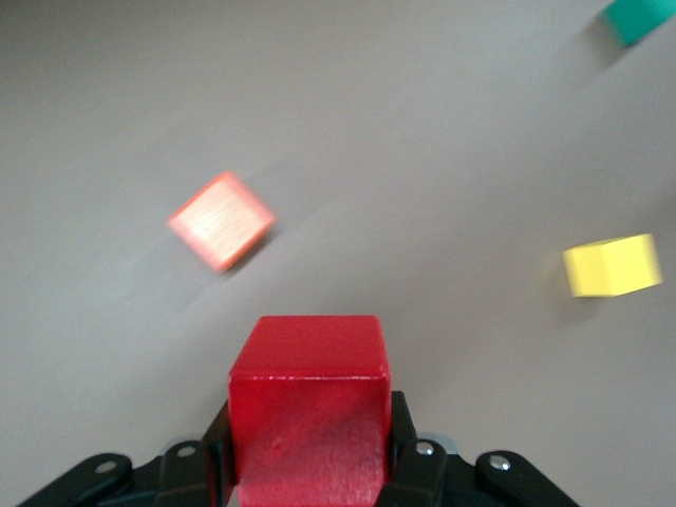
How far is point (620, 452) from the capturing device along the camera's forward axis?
0.410m

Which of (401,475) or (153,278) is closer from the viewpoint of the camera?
(401,475)

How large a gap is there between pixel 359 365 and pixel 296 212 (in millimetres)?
231

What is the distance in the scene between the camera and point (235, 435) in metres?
0.127

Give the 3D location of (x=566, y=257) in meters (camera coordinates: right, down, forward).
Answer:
(0.230, -0.001, 0.414)

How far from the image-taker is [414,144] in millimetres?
379

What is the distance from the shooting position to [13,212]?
0.290 m

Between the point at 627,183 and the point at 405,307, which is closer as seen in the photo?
the point at 405,307

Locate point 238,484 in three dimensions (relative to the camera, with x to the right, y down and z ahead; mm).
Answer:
(-33, 72, 130)

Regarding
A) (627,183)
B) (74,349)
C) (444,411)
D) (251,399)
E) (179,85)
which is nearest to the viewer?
(251,399)

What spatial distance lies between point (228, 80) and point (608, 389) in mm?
468

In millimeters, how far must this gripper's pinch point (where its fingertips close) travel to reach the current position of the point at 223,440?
48

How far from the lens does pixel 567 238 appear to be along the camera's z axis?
0.416 metres

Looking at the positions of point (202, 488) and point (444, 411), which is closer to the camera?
point (202, 488)

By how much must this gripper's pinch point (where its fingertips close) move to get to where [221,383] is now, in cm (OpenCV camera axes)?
(-8.3, 3.5, 15.2)

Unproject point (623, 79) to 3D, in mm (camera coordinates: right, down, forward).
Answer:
(317, -200, 456)

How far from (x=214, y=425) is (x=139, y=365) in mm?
203

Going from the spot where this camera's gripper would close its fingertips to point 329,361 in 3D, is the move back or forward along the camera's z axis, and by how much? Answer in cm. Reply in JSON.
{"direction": "back", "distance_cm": 3.2}

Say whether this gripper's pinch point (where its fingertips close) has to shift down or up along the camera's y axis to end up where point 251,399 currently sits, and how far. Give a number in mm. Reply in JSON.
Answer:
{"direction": "up", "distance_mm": 19}

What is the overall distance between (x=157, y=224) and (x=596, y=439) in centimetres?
45.5

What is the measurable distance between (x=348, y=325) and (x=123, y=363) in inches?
8.74

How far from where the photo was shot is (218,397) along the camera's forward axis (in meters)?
0.315

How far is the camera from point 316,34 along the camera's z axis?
1.188 feet

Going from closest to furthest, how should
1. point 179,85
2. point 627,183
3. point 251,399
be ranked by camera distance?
point 251,399, point 179,85, point 627,183

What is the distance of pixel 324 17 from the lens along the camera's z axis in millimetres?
366

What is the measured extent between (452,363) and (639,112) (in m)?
0.362

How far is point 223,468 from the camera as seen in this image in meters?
0.124
